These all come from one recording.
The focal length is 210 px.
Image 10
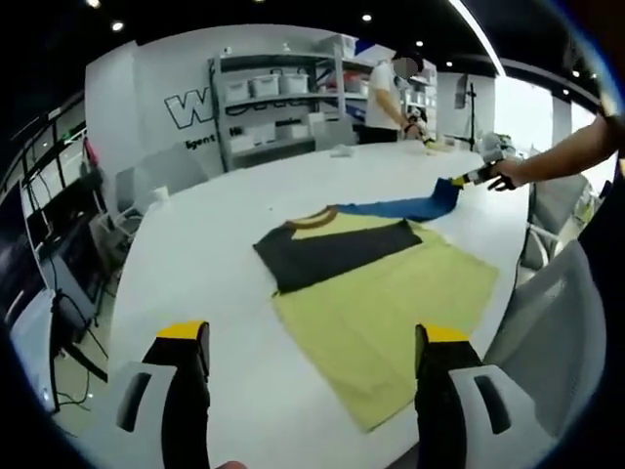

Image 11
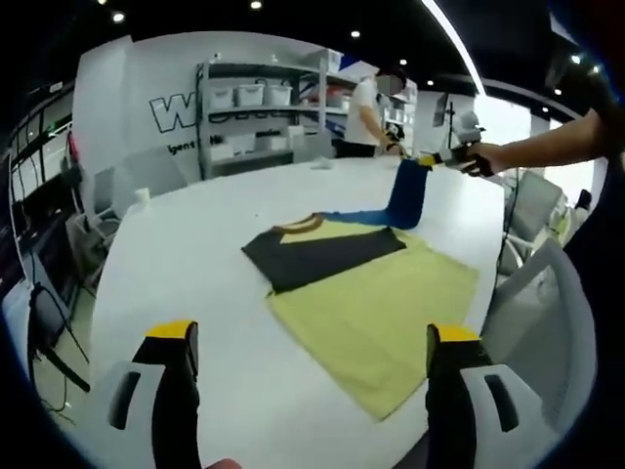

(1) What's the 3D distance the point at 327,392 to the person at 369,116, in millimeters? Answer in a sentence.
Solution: The direct distance between the point at 327,392 and the person at 369,116 works out to 1668 millimetres.
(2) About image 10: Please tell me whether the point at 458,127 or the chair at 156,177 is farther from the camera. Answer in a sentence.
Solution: Of the point at 458,127 and the chair at 156,177, the more distant from the viewpoint is the point at 458,127.
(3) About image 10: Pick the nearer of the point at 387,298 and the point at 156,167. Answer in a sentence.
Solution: Of the point at 387,298 and the point at 156,167, nearest the camera position is the point at 387,298.
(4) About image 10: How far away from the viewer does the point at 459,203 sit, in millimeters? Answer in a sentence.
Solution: The range from the camera to the point at 459,203 is 537 millimetres.
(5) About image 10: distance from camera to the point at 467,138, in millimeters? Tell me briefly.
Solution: The depth of the point at 467,138 is 1575 millimetres.
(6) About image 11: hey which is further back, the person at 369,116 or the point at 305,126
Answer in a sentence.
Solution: Of the person at 369,116 and the point at 305,126, the more remote from the camera is the point at 305,126.
